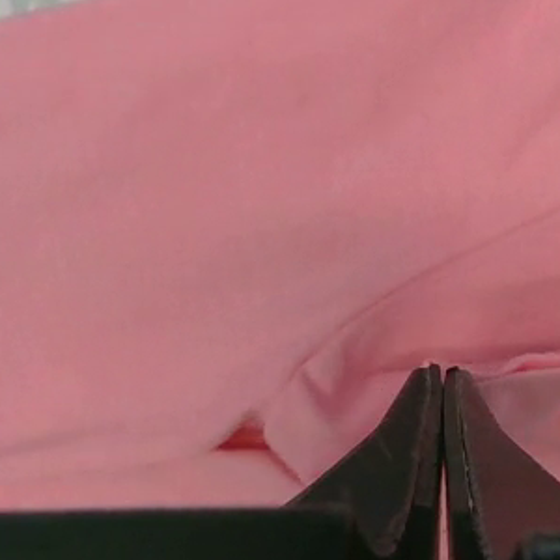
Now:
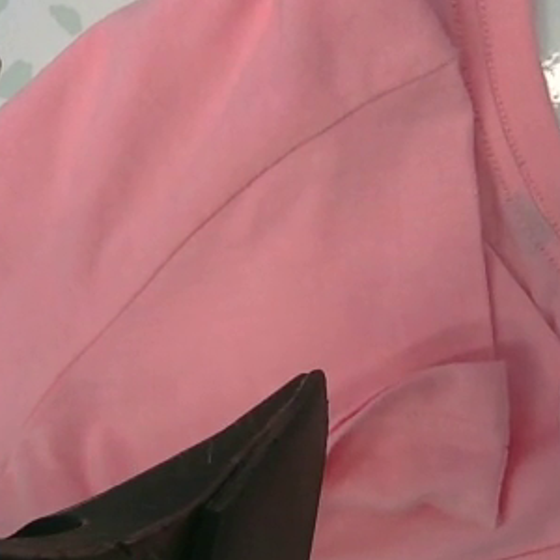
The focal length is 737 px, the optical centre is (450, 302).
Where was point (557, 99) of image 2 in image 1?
out of view
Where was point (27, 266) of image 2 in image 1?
[395, 125]
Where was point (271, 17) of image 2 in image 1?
out of view
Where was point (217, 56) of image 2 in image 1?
out of view
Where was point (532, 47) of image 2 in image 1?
out of view
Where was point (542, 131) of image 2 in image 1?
out of view
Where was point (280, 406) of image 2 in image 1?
on the gripper
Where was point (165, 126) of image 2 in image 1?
out of view
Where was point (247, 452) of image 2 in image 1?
on the gripper
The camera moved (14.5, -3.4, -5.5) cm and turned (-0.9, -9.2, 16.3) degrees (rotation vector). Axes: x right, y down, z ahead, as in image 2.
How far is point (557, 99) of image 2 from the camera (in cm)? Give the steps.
In image 1: out of view, so can't triangulate
Depth ≈ 20.7 cm
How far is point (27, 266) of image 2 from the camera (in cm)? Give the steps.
In image 1: (395, 125)
Lens distortion: small
Corrected for the turn = (395, 125) rotated by (0.9, 9.2, -16.3) degrees = (463, 120)
Shift in x = 463 − 27 = 436 px
Pixels from centre = 463 − 450 = 13 px
Depth = (focal length × move right − pixels from centre × move ahead) / shift = (737 × 14.5 − 13 × (-5.5)) / 436 = (10686.5 − (-71.5)) / 436 = 10758 / 436 = 24.7 cm
